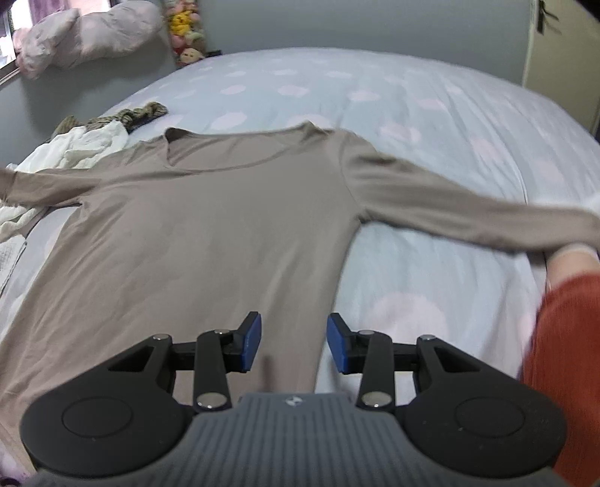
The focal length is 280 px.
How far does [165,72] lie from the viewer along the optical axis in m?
1.695

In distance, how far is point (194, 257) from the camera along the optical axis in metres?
0.252

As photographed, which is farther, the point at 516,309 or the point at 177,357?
the point at 516,309

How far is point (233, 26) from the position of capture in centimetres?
155.7

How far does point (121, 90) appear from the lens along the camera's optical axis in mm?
1386

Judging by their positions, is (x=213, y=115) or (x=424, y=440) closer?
(x=424, y=440)

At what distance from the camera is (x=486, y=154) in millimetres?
351

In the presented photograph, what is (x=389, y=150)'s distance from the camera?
35.7 centimetres

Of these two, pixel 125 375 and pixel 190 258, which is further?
pixel 190 258

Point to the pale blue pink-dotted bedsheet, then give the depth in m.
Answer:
[431, 112], 0.448 m

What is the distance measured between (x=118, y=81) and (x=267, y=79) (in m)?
1.467

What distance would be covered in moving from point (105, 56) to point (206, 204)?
173.2 centimetres

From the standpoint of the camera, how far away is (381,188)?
28.9 cm

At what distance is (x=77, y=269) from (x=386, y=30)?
1960 mm

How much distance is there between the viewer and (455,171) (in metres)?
0.322

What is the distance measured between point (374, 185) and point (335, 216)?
0.062m

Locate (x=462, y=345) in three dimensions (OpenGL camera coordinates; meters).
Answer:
(0.130, -0.072, -0.178)

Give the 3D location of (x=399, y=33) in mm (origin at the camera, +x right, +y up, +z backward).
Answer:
(672, 1383, -1284)
